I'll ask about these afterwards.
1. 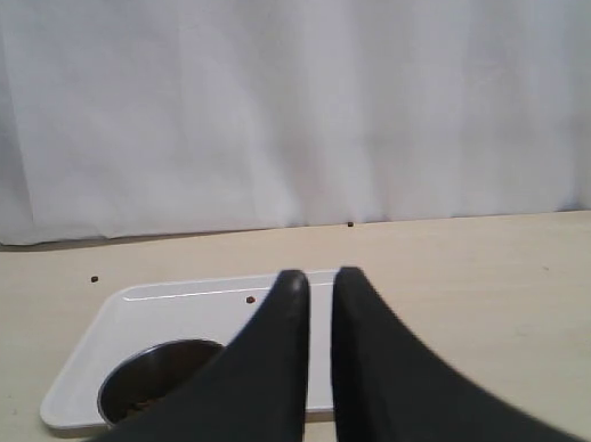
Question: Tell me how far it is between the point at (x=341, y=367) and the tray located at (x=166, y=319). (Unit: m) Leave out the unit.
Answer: 0.491

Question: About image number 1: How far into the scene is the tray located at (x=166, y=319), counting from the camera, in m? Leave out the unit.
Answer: 0.564

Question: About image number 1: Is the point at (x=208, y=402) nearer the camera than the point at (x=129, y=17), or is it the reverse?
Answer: point at (x=208, y=402)

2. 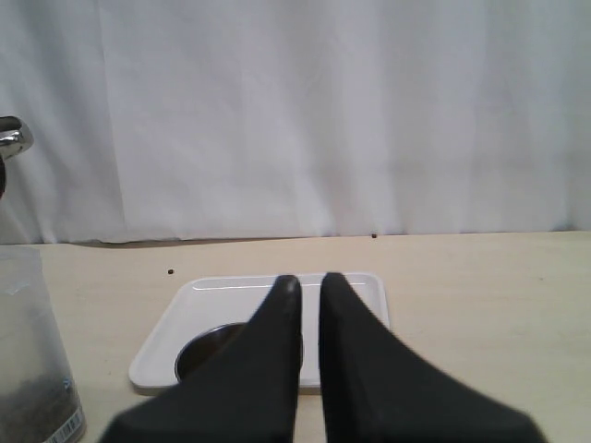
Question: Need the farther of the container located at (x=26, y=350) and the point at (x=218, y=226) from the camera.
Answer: point at (x=218, y=226)

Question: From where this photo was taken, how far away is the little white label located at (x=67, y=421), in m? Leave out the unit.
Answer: 0.373

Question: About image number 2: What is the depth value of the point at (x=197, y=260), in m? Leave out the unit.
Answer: 0.701

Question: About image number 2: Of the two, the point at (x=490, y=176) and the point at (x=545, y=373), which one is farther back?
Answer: point at (x=490, y=176)

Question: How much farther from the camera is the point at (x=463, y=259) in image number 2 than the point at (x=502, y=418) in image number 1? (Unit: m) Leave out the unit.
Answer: 0.574

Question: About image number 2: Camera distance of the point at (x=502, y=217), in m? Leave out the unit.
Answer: 0.696

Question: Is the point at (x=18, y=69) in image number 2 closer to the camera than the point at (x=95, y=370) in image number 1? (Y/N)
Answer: N

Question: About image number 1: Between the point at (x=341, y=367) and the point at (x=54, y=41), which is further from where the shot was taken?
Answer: point at (x=54, y=41)

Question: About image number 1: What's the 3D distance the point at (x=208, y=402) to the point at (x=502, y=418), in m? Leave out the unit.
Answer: 0.033

